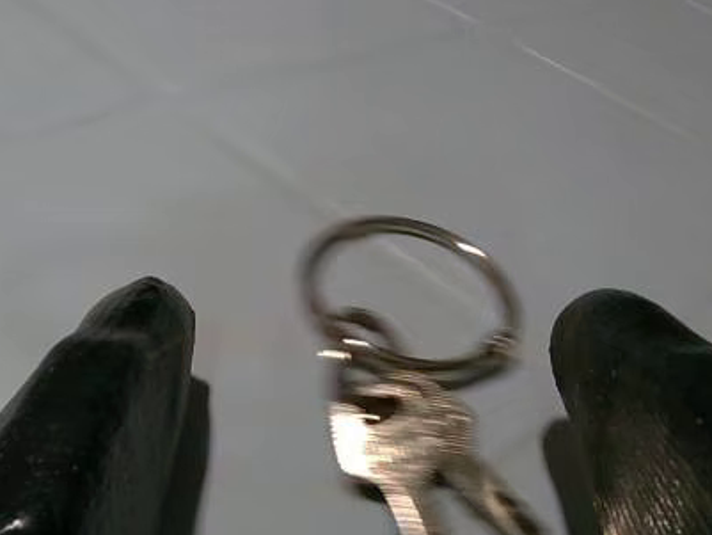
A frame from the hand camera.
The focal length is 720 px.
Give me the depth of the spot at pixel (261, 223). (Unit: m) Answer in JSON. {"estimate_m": 0.144}
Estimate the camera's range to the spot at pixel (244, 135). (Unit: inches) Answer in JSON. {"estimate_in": 6.5}
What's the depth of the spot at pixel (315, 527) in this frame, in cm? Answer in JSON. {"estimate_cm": 9.9}
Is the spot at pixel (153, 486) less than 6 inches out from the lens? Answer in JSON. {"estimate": true}
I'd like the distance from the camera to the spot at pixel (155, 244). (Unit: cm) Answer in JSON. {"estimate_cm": 13.4}
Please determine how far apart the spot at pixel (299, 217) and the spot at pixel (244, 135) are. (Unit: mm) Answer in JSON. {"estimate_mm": 30}
